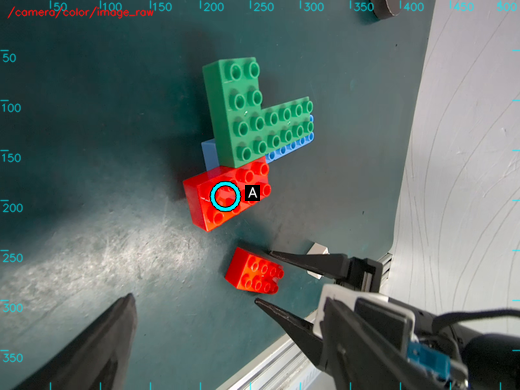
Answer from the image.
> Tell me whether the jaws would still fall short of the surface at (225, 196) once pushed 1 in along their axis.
yes
